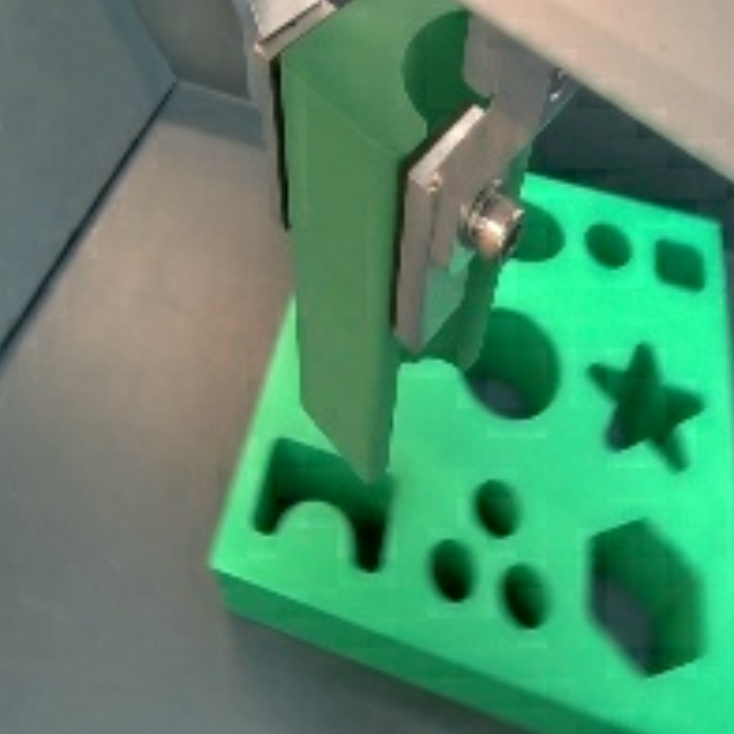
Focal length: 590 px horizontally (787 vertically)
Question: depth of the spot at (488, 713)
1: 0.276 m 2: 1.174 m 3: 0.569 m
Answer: 1: 0.276 m

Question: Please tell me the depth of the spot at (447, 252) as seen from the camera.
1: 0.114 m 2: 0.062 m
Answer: 1: 0.114 m

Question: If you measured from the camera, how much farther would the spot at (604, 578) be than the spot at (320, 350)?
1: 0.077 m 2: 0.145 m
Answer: 2: 0.145 m

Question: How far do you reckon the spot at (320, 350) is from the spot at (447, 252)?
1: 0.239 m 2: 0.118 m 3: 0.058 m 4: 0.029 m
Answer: 3: 0.058 m

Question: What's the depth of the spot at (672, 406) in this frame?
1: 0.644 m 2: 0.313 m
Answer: 2: 0.313 m

